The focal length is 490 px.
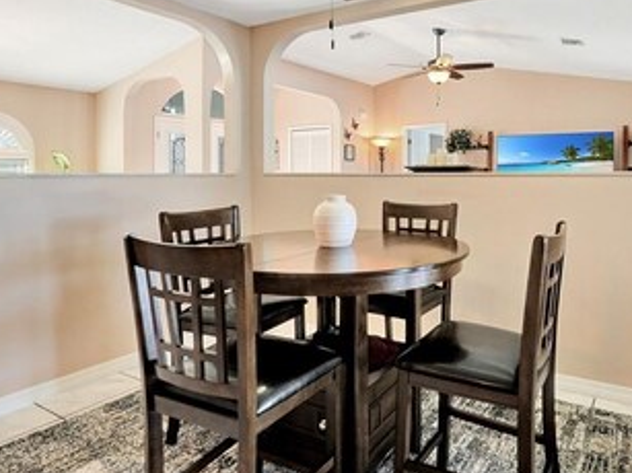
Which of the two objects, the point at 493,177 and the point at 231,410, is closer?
the point at 231,410

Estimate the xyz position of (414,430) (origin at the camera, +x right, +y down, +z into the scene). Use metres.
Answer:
(0.44, 0.80, 2.13)

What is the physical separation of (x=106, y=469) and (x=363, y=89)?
6821 millimetres

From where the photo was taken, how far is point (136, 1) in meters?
3.15

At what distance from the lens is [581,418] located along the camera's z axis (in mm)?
2356

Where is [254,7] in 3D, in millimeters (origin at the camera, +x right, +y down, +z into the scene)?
(-407, -1631, 3387)

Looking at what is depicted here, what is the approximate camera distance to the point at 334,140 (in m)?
7.78

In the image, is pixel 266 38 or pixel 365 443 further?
pixel 266 38

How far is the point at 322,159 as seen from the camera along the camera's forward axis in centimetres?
813

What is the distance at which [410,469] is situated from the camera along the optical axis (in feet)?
5.45

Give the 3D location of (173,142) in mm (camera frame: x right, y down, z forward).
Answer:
(-1936, -1397, 7321)

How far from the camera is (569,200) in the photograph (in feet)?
8.22

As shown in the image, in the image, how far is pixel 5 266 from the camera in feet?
9.35

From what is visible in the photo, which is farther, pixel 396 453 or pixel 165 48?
pixel 165 48

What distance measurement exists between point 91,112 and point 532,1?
5.88 m

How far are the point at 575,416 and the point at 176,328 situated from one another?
6.53ft

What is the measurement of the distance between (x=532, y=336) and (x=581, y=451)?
1.09 m

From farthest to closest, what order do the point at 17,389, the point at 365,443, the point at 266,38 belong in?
the point at 266,38, the point at 17,389, the point at 365,443

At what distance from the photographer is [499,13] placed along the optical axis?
13.6 feet

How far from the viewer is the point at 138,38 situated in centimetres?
522

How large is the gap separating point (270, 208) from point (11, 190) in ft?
5.35

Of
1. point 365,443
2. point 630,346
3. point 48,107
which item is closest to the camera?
point 365,443

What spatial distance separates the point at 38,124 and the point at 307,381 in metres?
6.37
